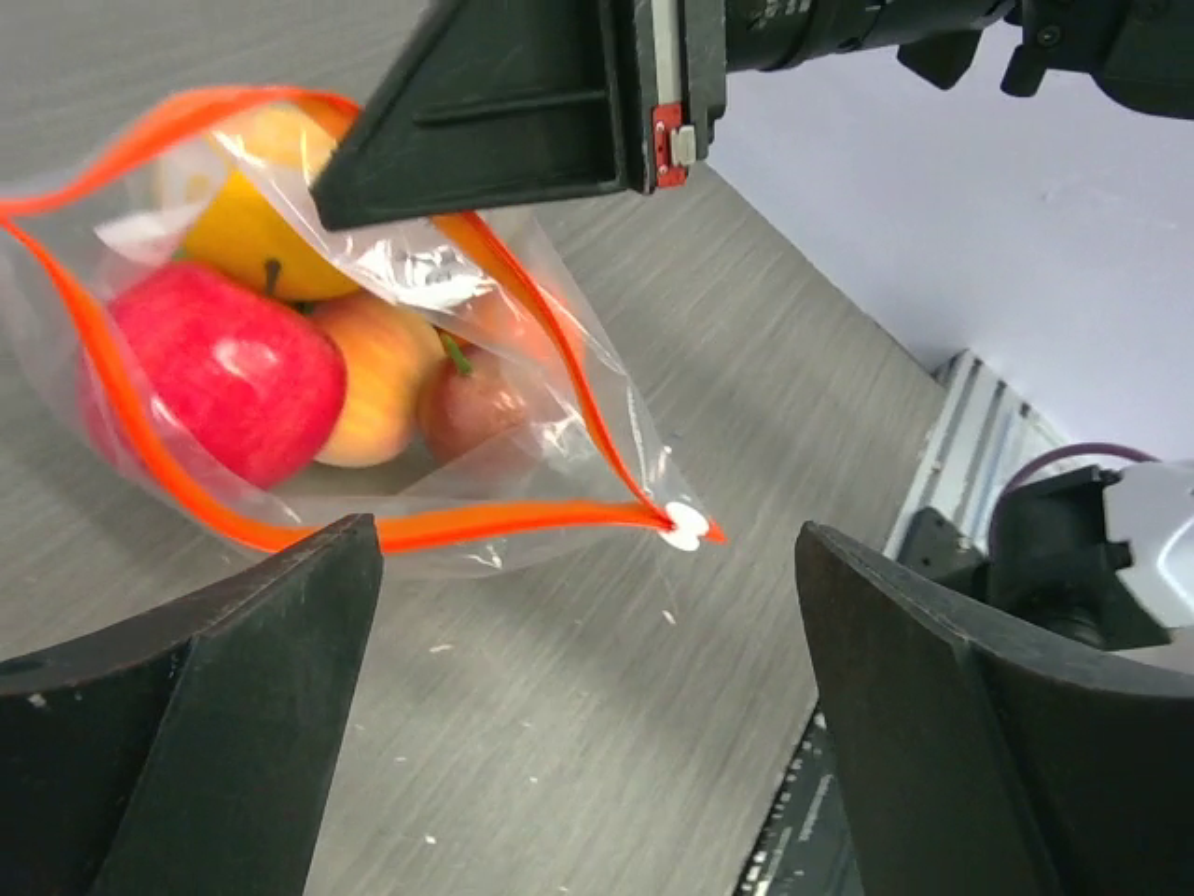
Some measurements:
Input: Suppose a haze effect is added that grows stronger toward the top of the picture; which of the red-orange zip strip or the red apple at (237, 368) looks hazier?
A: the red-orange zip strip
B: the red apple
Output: A
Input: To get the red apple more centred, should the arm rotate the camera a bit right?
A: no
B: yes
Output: A
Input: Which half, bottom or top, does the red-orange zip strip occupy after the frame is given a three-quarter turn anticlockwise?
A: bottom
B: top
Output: B
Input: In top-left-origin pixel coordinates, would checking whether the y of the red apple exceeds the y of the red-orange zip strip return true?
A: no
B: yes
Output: B
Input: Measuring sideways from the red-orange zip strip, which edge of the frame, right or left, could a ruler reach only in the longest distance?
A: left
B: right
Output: B
